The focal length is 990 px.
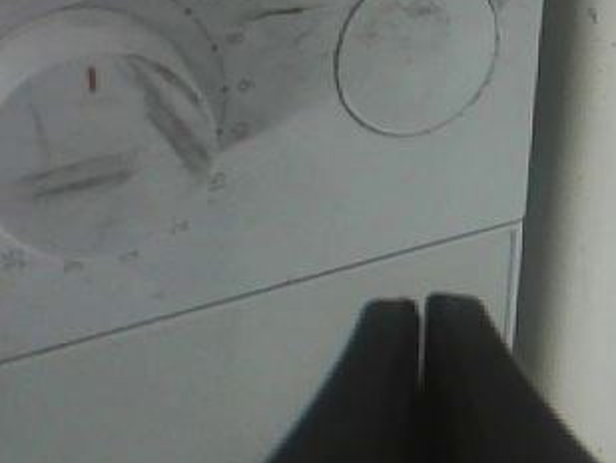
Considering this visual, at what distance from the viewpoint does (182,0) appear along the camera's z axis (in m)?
0.166

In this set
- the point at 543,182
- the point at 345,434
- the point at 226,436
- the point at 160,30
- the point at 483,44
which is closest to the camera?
the point at 345,434

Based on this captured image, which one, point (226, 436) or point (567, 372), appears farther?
point (567, 372)

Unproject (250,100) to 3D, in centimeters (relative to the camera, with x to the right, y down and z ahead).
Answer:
(-1.0, -2.3, 18.0)

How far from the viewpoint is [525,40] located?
0.642ft

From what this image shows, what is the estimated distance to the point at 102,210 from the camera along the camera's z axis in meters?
0.162

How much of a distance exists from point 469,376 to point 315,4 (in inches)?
3.79

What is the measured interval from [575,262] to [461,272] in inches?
1.31

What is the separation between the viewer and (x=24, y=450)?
0.202 m

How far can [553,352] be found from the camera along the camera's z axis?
25.6 cm

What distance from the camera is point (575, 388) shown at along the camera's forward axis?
249mm

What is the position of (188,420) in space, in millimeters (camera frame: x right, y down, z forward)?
(-24, 38, 214)

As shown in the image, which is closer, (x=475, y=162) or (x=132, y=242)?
(x=132, y=242)

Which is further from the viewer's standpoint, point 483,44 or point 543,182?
point 543,182

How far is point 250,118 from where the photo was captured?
18.2cm

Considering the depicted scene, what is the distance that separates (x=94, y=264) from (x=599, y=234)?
0.365 ft

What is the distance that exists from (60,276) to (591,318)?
0.122 meters

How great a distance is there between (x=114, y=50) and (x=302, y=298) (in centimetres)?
7.5

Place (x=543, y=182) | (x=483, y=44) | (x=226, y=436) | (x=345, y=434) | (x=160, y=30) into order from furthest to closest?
(x=543, y=182), (x=226, y=436), (x=483, y=44), (x=160, y=30), (x=345, y=434)

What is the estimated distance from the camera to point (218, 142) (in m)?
0.182

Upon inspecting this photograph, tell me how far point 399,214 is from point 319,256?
0.061 feet

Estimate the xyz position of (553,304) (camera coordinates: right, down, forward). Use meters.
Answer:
(0.062, 0.019, 0.251)

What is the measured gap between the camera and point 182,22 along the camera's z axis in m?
0.167
